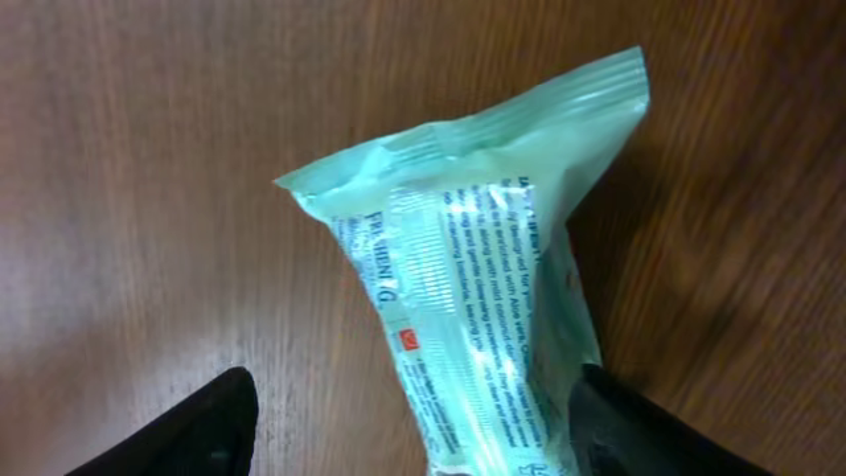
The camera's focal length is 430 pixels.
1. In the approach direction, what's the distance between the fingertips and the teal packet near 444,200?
Approximately 0.011m
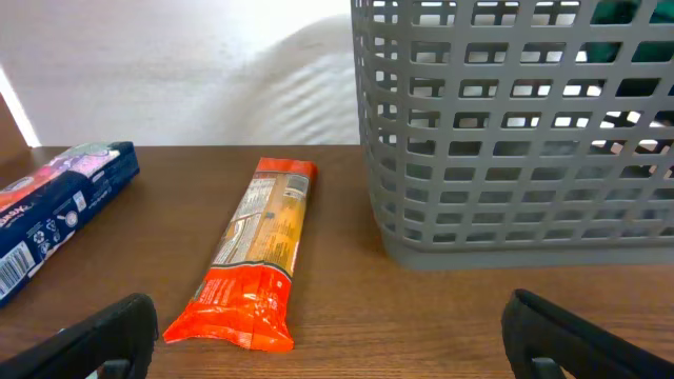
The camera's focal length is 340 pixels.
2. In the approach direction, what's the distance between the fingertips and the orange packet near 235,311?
Approximately 0.125m
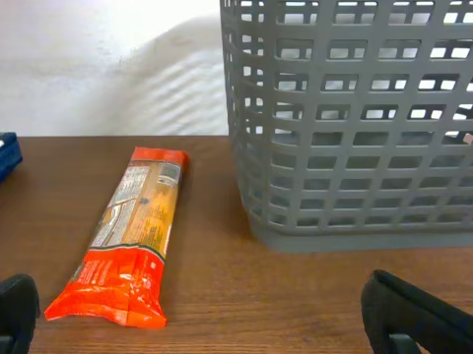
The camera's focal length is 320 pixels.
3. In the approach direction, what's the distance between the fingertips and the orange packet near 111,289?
Approximately 0.125m
